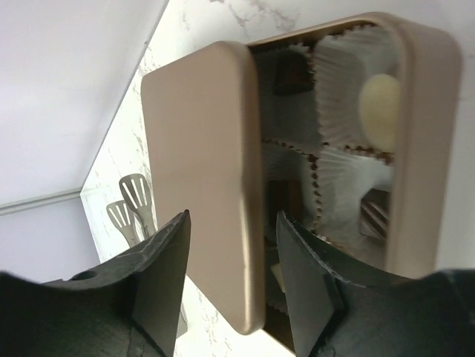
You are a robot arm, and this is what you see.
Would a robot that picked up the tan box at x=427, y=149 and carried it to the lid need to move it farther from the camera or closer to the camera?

farther

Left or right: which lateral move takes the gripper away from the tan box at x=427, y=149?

left

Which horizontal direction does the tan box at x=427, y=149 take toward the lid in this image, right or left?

left

